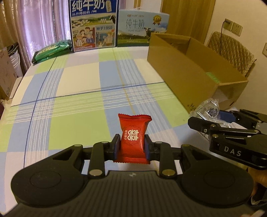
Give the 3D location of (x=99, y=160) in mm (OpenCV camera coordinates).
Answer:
(-22, 35, 74)

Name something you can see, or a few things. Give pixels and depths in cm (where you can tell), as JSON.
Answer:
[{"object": "quilted chair", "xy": [233, 51]}, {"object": "red candy packet", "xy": [133, 133], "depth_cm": 14.5}, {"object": "green packet", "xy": [51, 50], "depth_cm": 46.0}, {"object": "cardboard box", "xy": [192, 73], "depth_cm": 27.5}, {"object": "clear plastic box", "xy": [208, 109]}]

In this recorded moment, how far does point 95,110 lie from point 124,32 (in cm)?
43.9

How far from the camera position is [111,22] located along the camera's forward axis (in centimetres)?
47.8

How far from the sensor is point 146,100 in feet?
1.14

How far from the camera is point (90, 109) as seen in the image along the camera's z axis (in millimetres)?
308

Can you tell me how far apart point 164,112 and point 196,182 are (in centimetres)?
27.9

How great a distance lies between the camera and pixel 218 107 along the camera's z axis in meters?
0.18

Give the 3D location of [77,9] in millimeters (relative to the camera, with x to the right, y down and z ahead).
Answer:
(-239, -417, 375)

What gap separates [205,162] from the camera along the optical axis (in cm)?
6.2

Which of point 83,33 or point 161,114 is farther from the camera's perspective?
point 83,33

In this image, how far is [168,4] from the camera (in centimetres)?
56.8

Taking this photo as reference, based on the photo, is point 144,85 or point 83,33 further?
point 83,33

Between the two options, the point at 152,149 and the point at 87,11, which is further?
the point at 87,11

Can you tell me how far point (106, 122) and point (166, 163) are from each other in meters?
0.23

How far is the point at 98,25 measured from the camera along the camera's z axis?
46.9 cm

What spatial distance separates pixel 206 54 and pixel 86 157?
1.761 ft

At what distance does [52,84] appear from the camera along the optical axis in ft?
1.19
